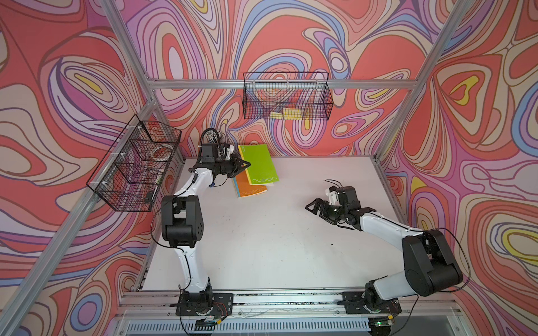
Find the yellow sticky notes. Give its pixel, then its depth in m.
(294, 114), 0.838 m
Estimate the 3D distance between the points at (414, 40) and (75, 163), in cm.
124.5
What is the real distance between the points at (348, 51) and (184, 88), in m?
0.723
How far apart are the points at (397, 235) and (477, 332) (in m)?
0.551
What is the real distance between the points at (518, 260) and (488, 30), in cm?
68.1
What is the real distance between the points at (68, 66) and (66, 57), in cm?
2.0
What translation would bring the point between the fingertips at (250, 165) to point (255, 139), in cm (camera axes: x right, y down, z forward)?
0.7, -16.0, 24.7
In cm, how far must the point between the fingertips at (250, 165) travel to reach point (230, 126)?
30.5
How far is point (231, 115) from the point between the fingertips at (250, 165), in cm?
31.6
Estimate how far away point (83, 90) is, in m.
0.612
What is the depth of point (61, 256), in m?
0.513
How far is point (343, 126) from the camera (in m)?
1.110
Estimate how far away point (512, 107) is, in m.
0.564
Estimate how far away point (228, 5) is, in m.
0.725
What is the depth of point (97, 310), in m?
0.654
